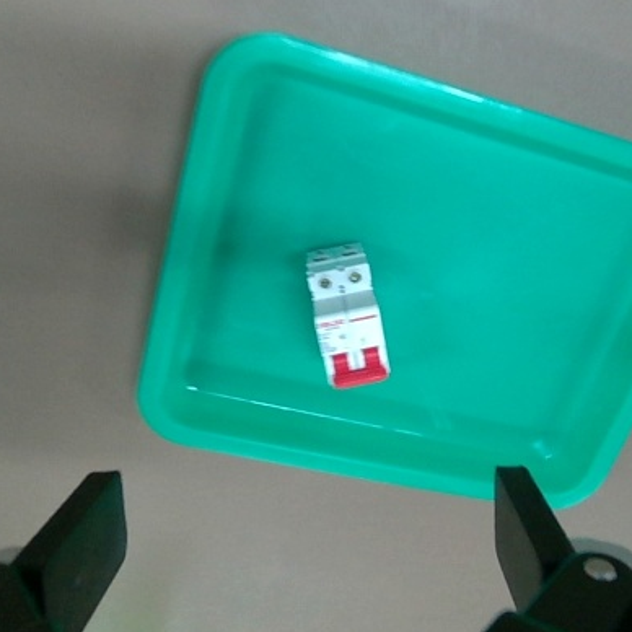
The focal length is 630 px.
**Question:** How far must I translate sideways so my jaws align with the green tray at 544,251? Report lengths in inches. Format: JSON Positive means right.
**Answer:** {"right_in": 5.5}

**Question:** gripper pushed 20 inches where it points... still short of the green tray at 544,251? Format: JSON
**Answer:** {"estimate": false}

